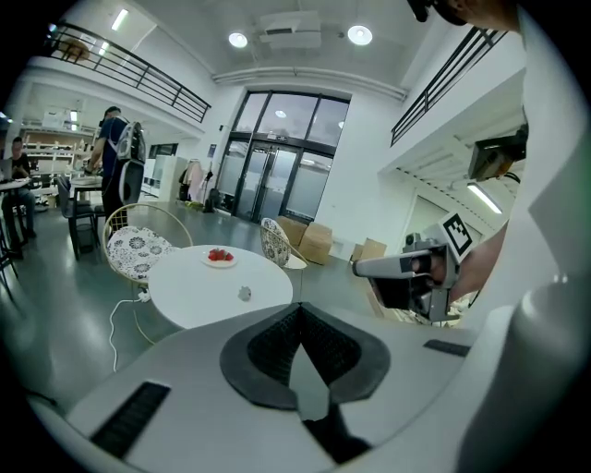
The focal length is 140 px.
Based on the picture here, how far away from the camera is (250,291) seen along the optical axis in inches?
15.51

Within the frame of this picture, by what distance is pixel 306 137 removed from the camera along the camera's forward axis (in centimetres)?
352.9

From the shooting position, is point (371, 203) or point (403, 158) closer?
point (403, 158)

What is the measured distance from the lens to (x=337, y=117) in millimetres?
3303

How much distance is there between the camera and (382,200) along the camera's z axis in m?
3.191

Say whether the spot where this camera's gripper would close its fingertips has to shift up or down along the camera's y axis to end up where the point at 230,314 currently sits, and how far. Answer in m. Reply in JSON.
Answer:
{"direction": "down", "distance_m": 0.148}

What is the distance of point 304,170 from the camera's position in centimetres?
372.6

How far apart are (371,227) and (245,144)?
4518 mm

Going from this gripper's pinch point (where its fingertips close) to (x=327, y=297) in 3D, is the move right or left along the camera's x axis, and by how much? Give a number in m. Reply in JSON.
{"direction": "right", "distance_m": 0.372}

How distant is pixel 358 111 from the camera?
9.469ft

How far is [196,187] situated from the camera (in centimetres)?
360.2

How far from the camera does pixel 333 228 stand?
3501 millimetres

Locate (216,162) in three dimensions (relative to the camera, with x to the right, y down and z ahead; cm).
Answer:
(-258.4, -232.9, 379.3)

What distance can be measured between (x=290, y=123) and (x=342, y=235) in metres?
3.617

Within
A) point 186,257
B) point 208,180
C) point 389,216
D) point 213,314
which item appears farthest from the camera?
point 208,180

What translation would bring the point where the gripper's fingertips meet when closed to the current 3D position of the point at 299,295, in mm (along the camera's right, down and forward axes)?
(16, 651, 1446)

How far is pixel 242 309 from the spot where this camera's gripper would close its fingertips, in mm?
311

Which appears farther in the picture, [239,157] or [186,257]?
[239,157]

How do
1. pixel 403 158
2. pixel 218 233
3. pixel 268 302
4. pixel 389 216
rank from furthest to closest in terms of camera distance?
pixel 389 216 → pixel 218 233 → pixel 403 158 → pixel 268 302

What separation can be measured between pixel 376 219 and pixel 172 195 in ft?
20.511

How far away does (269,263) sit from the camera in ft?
2.130

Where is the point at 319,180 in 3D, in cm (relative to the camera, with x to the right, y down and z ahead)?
(62.0, -151.5, 370.4)

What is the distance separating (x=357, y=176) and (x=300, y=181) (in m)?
1.544

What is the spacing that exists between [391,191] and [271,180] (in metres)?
3.310

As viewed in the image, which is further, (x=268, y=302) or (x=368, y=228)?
(x=368, y=228)

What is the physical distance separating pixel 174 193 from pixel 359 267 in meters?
5.577

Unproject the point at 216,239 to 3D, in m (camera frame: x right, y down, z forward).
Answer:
(-1.526, 0.088, 2.413)
